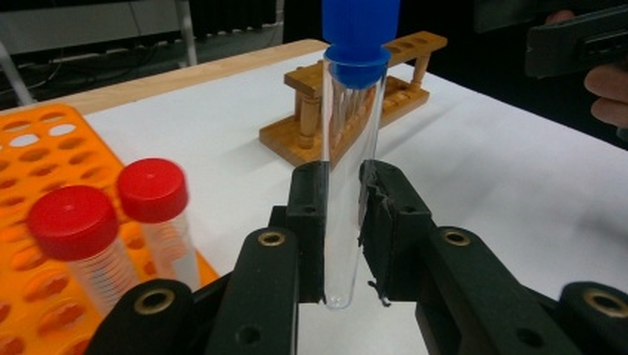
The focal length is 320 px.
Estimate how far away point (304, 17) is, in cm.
136.5
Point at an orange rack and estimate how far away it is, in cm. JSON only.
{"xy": [55, 154], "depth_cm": 21.8}
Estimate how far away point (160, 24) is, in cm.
156.6
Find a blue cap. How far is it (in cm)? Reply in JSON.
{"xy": [359, 19], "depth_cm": 5.3}
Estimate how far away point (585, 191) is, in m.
0.330
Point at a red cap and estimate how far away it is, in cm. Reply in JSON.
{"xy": [73, 218], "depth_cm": 8.7}
